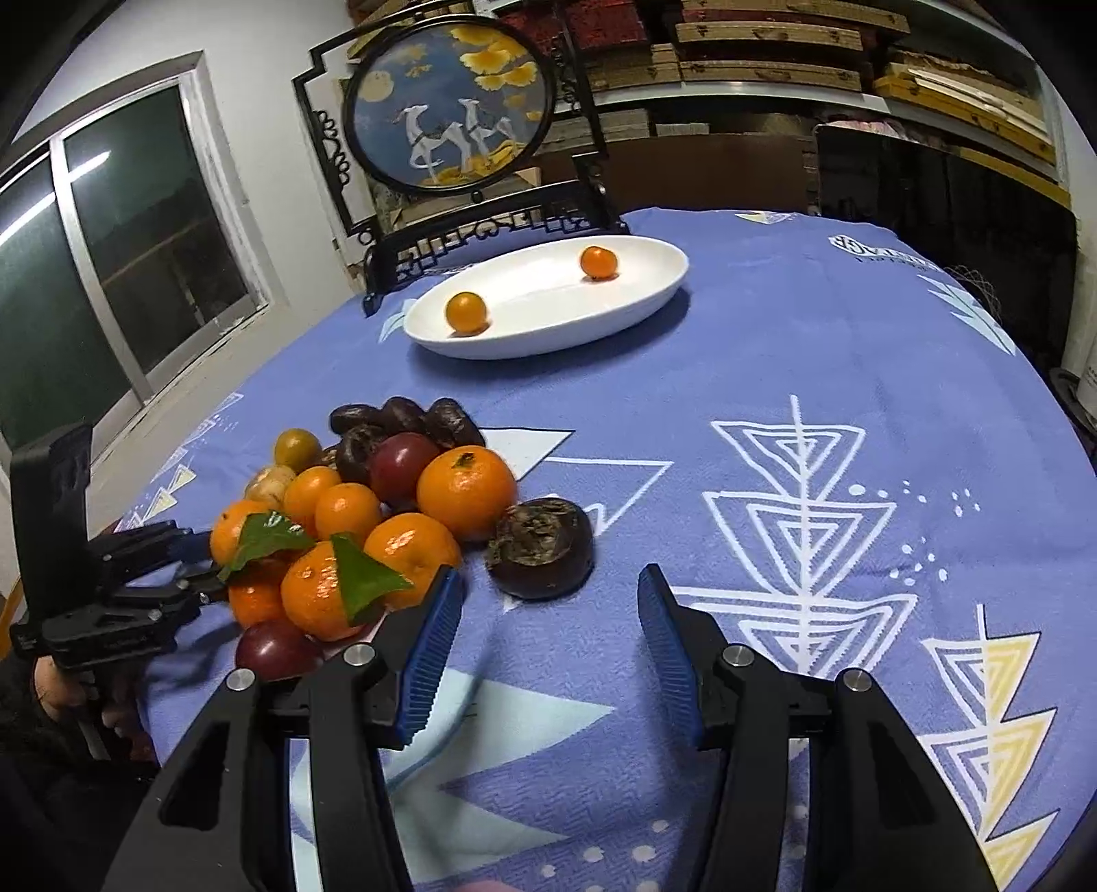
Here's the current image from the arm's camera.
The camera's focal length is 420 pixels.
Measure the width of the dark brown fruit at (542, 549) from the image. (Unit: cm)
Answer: 4.2cm.
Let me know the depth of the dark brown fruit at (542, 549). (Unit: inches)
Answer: 6.0in.
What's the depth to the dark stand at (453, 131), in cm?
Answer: 44.5cm.
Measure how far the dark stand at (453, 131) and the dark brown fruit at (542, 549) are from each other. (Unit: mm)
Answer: 600mm.
